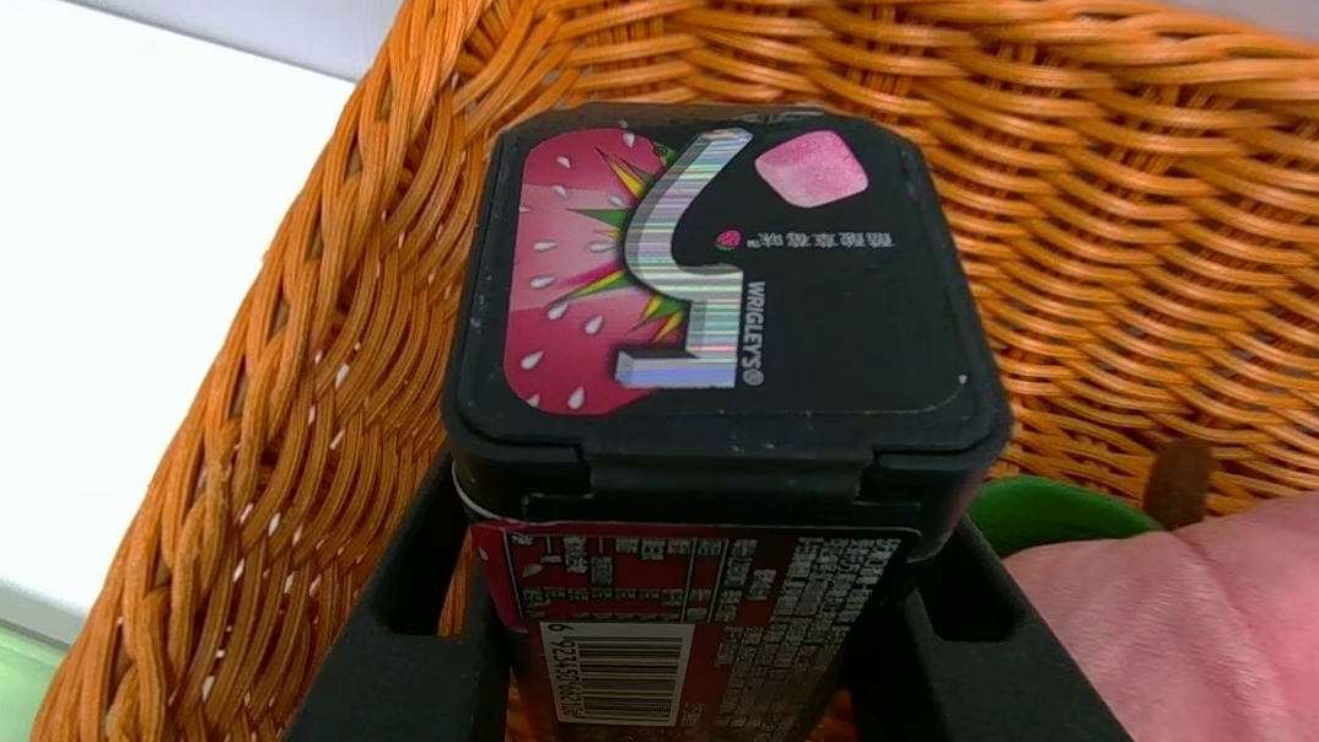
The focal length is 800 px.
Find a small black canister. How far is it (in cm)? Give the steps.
Location: (727, 408)
Endpoints: (445, 425), (1008, 436)
Apparent size = sqrt((1008 - 445)**2 + (436 - 425)**2) = 563 px
True size ~ 5.1 cm
Distance = focal length * true size / apparent size = 800 * 5.1 / 563 = 7.2 cm
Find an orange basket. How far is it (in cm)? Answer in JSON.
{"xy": [1142, 134], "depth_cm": 13.7}
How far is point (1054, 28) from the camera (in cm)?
12.7
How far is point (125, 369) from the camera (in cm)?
20.4
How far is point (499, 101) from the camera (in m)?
0.138
